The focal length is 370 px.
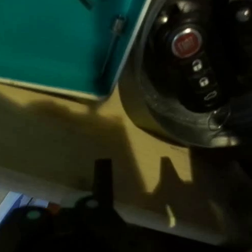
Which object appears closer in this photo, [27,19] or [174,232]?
[27,19]

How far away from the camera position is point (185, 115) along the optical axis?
9.03 inches

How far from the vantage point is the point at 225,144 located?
23.8cm

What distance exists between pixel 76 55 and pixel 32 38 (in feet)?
0.078

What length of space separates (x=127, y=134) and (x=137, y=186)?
4.2 centimetres

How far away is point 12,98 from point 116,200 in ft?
0.238

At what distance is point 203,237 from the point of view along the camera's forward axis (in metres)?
0.204

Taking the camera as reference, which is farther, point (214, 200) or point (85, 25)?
point (214, 200)

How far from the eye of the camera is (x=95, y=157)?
0.622ft

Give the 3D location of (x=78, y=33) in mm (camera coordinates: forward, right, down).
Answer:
(185, -24, -45)

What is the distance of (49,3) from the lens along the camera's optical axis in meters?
0.172

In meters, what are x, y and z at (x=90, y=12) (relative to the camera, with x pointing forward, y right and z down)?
(0.180, -0.017, -0.054)

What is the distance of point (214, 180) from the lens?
0.245 metres

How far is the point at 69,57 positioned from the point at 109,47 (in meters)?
0.021

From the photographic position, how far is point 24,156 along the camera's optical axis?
0.529ft

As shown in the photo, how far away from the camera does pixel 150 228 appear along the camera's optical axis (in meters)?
0.200

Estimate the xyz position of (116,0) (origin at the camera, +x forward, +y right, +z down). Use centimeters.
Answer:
(17.9, -0.5, -5.9)

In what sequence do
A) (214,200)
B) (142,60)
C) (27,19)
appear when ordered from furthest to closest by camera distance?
(214,200) > (142,60) > (27,19)

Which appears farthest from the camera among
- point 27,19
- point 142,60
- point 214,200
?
point 214,200

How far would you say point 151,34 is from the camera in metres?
0.185

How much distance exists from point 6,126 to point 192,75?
3.94 inches

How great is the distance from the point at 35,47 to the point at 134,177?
83 mm

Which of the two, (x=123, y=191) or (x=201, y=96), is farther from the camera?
(x=201, y=96)
